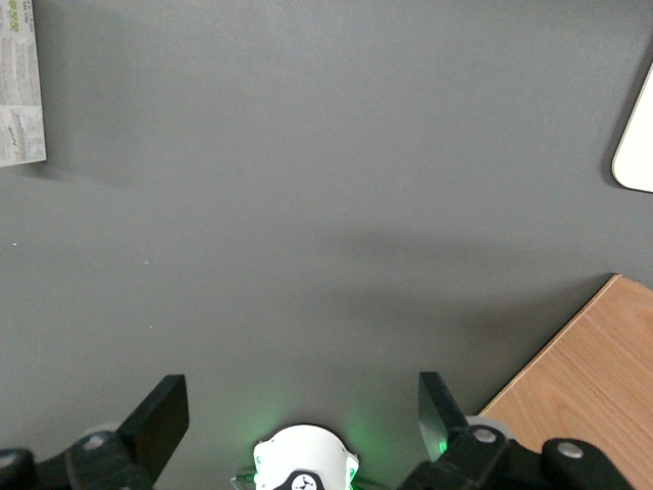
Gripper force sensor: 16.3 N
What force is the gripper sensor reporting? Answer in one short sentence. The gripper force sensor reads 16.3 N.
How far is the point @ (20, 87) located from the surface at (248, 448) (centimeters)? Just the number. 65.0
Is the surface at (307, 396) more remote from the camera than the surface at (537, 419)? Yes.
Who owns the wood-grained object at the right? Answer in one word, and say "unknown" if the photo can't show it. Unknown
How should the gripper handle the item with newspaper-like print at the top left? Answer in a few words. Gently, without crushing it
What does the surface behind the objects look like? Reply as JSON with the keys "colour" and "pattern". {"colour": "grey", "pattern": "plain"}
